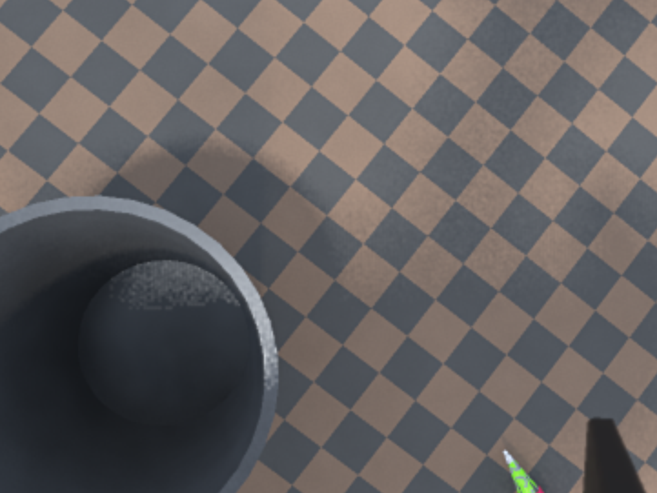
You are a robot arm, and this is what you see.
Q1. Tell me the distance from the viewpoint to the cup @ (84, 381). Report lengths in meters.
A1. 0.320 m

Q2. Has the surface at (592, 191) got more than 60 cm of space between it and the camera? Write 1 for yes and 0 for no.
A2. 0

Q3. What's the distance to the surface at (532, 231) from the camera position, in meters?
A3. 0.322 m

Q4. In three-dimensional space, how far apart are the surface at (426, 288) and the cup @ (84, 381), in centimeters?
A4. 10.7 cm

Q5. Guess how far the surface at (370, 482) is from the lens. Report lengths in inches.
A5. 12.7 in

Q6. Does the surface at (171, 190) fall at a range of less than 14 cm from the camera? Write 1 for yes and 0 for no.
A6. 0

